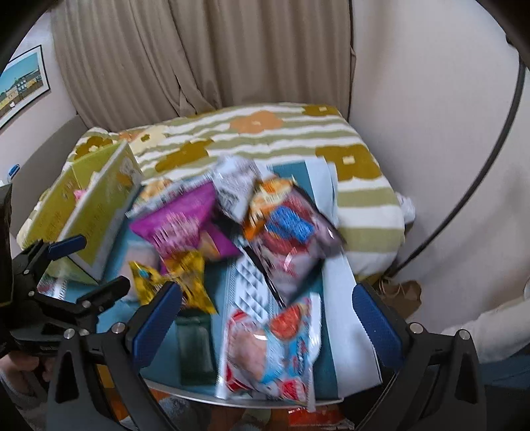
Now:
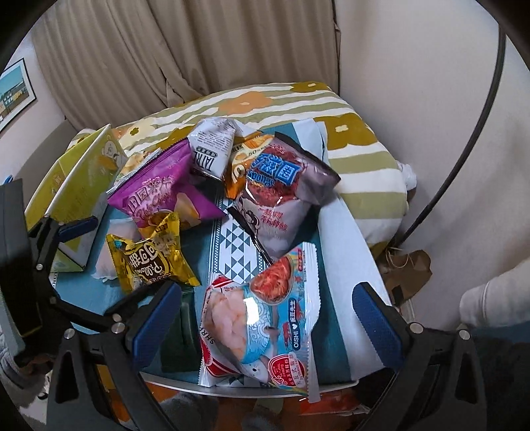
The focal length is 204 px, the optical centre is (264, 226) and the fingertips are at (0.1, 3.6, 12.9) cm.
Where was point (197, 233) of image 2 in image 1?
[214, 267]
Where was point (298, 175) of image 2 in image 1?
[312, 237]
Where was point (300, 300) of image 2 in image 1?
[306, 339]
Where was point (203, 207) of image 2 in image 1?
[223, 246]
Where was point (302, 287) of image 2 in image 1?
[308, 330]
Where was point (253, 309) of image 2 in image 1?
[271, 345]
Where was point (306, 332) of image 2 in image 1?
[309, 362]
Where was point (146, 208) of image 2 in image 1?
[173, 245]
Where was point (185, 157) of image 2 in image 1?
[210, 200]
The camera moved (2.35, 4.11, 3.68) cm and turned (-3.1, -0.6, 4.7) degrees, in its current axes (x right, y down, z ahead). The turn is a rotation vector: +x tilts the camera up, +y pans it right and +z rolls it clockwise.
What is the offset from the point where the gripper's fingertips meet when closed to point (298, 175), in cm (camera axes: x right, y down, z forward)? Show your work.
In image 1: (312, 237)
Lens distortion: small
Corrected for the turn = (312, 237) rotated by (3.1, 0.6, -4.7) degrees = (315, 222)
Disparity in y = 222 - 175 = 47 px
Pixels from centre = 222 - 226 = -4 px
Depth = (focal length * move down - pixels from centre * move ahead) / disparity = (204 * 4.11 - (-4) * 3.68) / 47 = (838.44 - (-14.72)) / 47 = 853.16 / 47 = 18.2 cm
Right of the camera = (x - centre x) * depth / focal length = (298 - 264) * 18.2 / 204 = 3.0 cm
Down from the camera = (y - centre y) * depth / focal length = (175 - 226) * 18.2 / 204 = -4.5 cm
Offset = (right, down, depth) - fingertips = (3.0, -4.5, 18.2) - (0.1, 3.6, 12.9) = (2.9, -8.1, 5.3) cm
Between the fingers? no
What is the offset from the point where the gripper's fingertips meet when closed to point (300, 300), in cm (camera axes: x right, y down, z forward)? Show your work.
In image 1: (306, 339)
Lens distortion: too large to triangulate
Depth by eye ≈ 12.7 cm
Right of the camera ≈ 2.4 cm
Down from the camera ≈ 4.9 cm
Offset = (right, down, depth) - fingertips = (2.4, 4.9, 12.7) - (0.1, 3.6, 12.9) = (2.3, 1.3, -0.2) cm
Between the fingers? maybe
